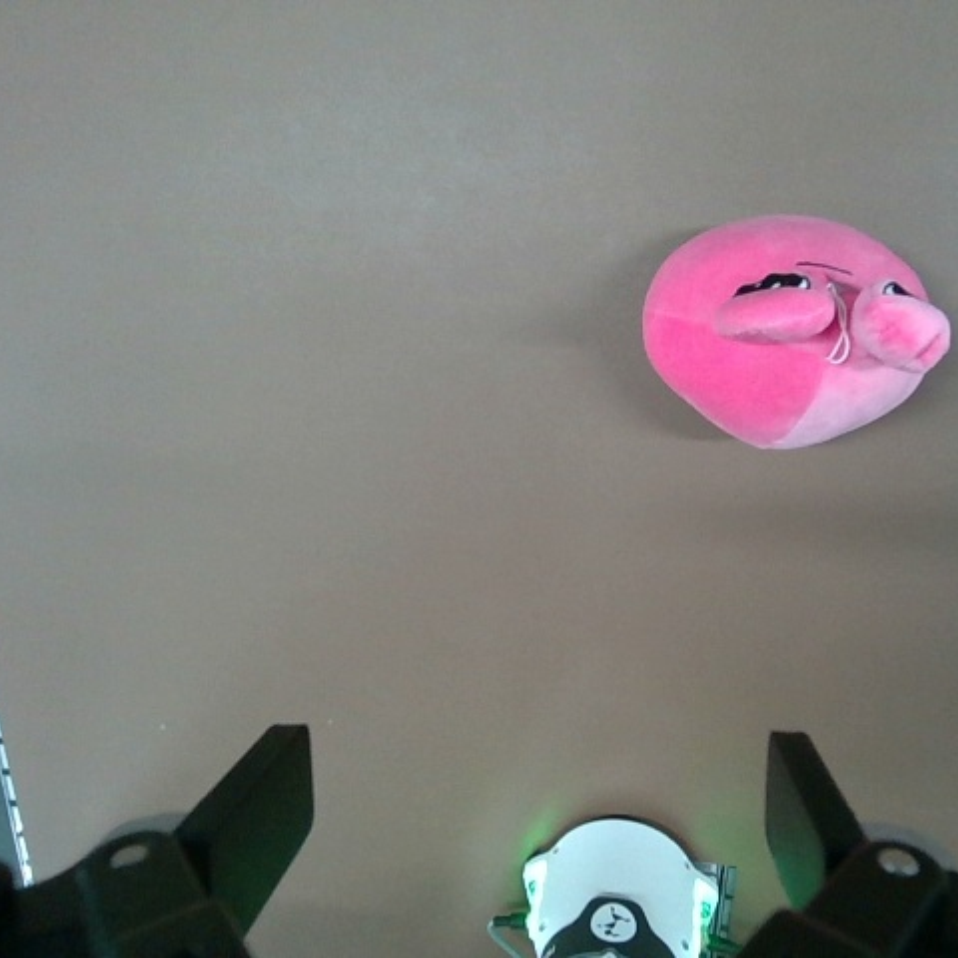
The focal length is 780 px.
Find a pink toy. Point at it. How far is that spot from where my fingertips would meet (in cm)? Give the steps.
Where the fingertips would meet: at (539, 780), depth ≈ 16.4 cm
Pink toy: at (789, 324), depth ≈ 38.5 cm
Ahead = object depth − fingertip depth = 38.5 − 16.4 = 22.1 cm
Right of the fingertips ≈ 11.0 cm
Down from the fingertips ≈ -14.4 cm
Total distance = √(ahead² + right² + down²) = √(22.1² + 11.0² + (-14.4)²) = 28.6 cm
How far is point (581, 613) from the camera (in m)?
0.649
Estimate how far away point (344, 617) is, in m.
0.680
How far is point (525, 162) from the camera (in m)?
0.554
